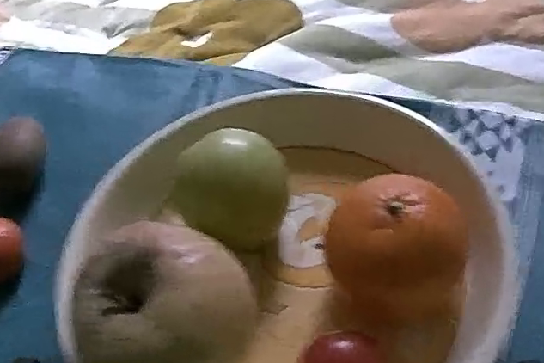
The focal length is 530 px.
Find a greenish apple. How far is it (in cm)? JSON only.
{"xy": [232, 187], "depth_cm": 22.2}
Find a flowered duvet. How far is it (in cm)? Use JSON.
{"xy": [359, 7], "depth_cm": 70.6}
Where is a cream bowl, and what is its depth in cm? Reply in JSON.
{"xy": [488, 248], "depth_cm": 20.8}
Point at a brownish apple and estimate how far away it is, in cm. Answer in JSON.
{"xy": [166, 312], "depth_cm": 17.0}
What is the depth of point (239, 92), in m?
0.340
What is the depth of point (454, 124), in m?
0.290
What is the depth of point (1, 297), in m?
0.265
